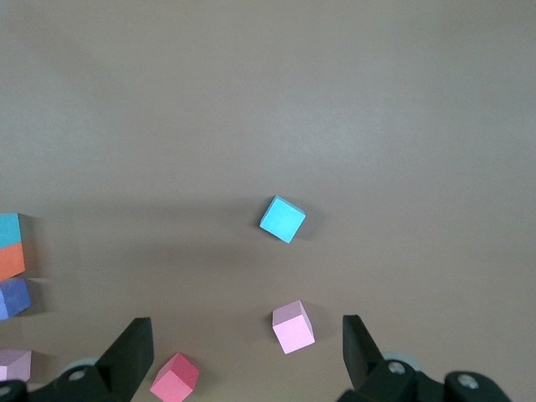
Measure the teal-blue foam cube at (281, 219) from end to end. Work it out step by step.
Real size ≈ 6.2 cm
Endpoints: (273, 235), (291, 204)
Apparent size = √((291 - 273)² + (235 - 204)²) = 36 px
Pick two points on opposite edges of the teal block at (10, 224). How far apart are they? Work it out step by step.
Real size ≈ 5.9 cm
Endpoints: (10, 213), (10, 244)
Apparent size = 244 - 213 = 31 px
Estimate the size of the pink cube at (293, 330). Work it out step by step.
Real size ≈ 8.0 cm
Endpoints: (284, 307), (301, 348)
Apparent size = √((301 - 284)² + (348 - 307)²) = 44 px
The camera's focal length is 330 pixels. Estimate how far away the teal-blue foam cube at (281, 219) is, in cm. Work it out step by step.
Distance = focal length × real size / apparent size = 330 × 6.2 / 36 = 56.8 cm
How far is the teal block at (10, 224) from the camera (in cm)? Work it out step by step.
Distance = focal length × real size / apparent size = 330 × 5.9 / 31 = 62.8 cm
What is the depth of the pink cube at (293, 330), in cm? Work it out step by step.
Distance = focal length × real size / apparent size = 330 × 8.0 / 44 = 60.0 cm
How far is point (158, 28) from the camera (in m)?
0.59
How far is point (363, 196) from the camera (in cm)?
61.9
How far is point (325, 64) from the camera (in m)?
0.59
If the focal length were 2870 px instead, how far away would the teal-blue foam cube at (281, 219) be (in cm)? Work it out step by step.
Distance = focal length × real size / apparent size = 2870 × 6.2 / 36 = 494.3 cm
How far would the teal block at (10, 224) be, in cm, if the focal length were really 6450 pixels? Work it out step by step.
Distance = focal length × real size / apparent size = 6450 × 5.9 / 31 = 1227.6 cm
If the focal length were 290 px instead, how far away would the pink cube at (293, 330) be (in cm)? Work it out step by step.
Distance = focal length × real size / apparent size = 290 × 8.0 / 44 = 52.7 cm
